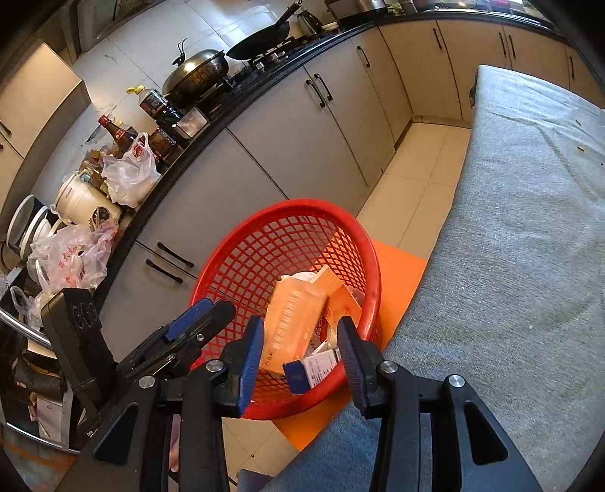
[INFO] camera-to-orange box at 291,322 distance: 24.5 centimetres.
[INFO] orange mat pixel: 397,273
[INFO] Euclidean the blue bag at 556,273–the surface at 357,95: Blue bag not found.
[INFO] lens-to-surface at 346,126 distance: 85.2 centimetres.
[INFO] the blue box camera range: 19.0 centimetres.
